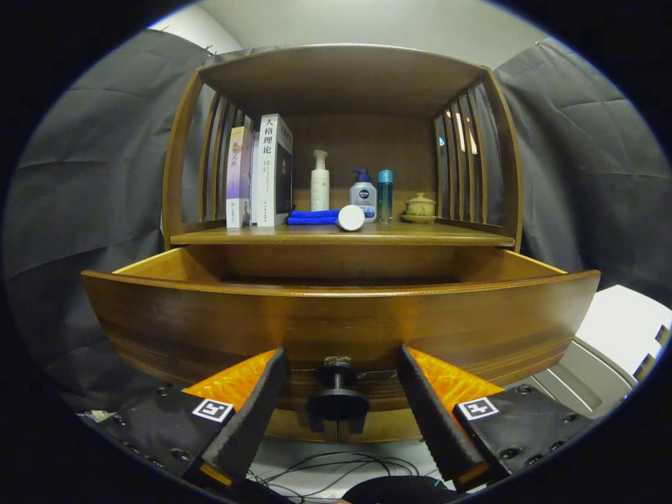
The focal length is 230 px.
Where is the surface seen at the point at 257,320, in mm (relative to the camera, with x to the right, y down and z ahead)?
(-51, 50, 139)

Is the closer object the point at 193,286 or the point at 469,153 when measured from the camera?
the point at 193,286

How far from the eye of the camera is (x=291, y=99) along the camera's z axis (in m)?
0.464

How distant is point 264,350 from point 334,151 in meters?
0.604

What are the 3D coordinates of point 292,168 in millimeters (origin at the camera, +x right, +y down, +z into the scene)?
(-120, -265, 603)

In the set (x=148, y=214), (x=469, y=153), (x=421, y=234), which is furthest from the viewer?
(x=148, y=214)

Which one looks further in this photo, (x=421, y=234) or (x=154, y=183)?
(x=154, y=183)

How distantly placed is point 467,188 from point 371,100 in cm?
35.2

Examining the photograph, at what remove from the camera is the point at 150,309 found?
0.143 meters

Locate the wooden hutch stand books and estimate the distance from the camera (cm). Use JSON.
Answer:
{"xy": [261, 175], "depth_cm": 41.0}

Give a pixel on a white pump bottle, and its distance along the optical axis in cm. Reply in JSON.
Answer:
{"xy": [319, 181], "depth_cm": 51.2}

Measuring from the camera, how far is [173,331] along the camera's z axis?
0.145 metres

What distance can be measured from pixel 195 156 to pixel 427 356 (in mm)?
1011

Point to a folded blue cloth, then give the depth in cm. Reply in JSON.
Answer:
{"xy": [313, 220], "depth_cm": 46.5}

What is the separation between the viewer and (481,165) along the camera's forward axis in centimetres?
35.4

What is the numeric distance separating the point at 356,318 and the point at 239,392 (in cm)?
8.4

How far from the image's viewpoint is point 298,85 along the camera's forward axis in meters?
0.394

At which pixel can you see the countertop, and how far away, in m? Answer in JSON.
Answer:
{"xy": [455, 239], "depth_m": 0.287}

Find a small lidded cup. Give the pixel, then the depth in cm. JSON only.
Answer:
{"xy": [420, 207], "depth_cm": 52.2}

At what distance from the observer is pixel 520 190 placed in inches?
10.36

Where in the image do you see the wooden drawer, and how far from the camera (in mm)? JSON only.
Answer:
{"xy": [341, 321], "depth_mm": 138}

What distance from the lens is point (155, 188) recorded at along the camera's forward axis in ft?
2.198

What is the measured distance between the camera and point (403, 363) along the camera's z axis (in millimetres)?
130
